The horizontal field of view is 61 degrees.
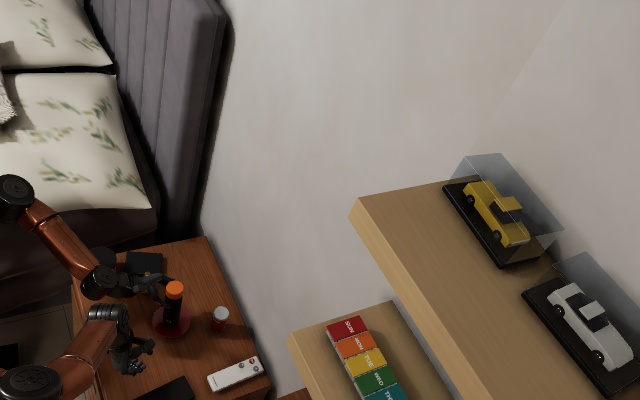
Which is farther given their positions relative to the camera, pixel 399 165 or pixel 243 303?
pixel 243 303

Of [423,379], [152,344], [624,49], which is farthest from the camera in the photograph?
[152,344]

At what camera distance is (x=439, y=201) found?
0.728m

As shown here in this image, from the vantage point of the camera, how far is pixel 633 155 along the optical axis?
23.74 inches

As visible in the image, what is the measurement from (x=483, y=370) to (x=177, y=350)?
1.183 meters

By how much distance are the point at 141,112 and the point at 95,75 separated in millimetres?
212

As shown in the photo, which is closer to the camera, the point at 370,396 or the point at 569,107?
the point at 569,107

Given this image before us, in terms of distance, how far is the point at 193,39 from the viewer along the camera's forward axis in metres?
1.420

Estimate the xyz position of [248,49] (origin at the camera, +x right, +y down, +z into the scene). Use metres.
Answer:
(-0.182, -0.383, 1.386)

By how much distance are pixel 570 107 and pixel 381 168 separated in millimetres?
391

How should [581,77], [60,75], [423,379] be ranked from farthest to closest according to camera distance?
[60,75] > [423,379] > [581,77]

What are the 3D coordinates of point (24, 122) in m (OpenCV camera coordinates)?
(-0.895, -0.235, 1.647)

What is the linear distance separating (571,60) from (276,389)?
1262 mm

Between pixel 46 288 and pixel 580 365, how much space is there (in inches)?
65.61

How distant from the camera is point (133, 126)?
6.934 feet

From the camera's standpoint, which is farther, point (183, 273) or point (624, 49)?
point (183, 273)

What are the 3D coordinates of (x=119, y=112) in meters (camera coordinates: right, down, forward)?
(-0.699, -0.305, 1.896)

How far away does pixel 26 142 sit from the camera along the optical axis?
5.291ft

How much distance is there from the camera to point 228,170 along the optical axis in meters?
1.635

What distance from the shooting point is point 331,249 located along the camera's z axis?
1.194 meters

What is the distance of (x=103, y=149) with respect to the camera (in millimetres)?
1684

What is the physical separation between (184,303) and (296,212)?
1.928 ft

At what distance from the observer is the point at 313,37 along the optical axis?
44.03 inches
